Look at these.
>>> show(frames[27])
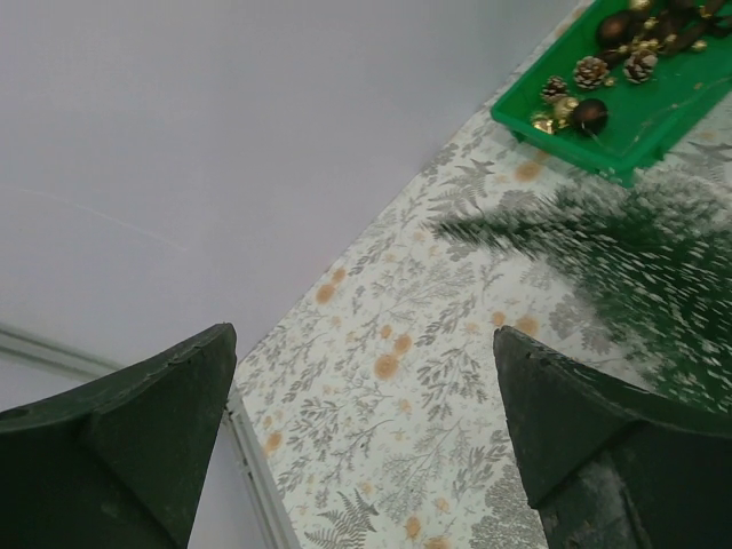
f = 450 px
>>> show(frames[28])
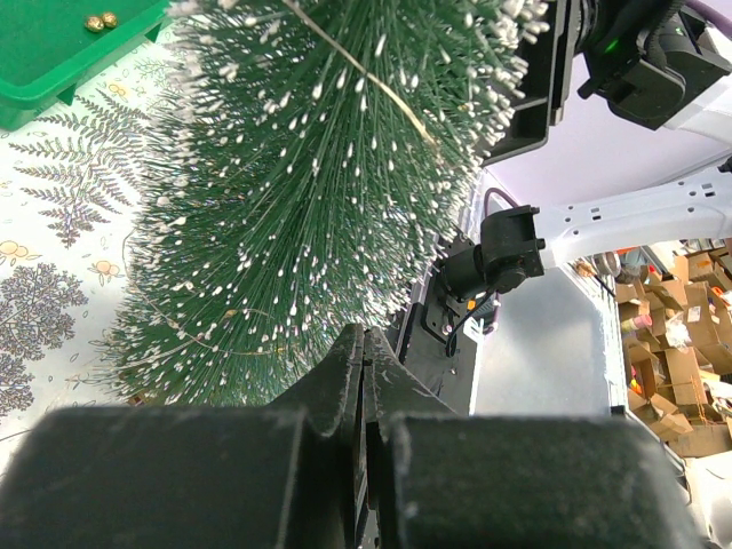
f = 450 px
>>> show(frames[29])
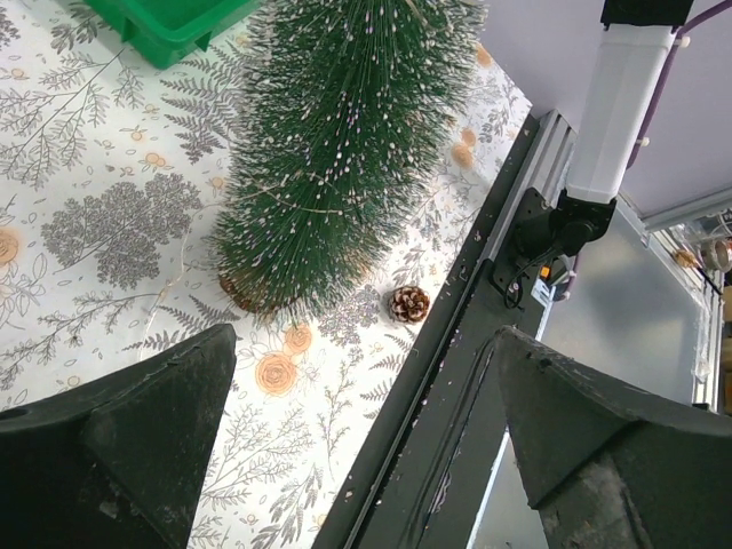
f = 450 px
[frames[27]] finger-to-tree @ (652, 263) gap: 7.1 in
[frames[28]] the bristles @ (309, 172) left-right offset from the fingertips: Left 0.6 in
